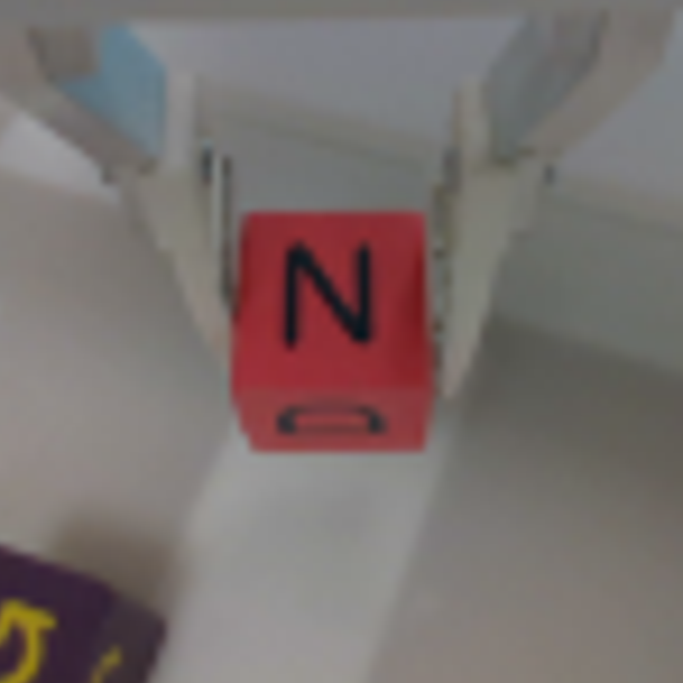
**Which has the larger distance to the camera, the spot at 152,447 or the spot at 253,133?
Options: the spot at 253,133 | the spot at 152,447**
the spot at 253,133

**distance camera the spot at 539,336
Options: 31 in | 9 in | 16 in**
9 in

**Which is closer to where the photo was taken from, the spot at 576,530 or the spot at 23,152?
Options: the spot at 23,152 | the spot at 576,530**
the spot at 576,530

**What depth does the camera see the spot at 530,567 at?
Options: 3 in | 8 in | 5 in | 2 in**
8 in

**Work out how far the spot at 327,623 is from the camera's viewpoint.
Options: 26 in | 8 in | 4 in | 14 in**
8 in

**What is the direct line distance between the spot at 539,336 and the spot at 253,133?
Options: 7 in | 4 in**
4 in

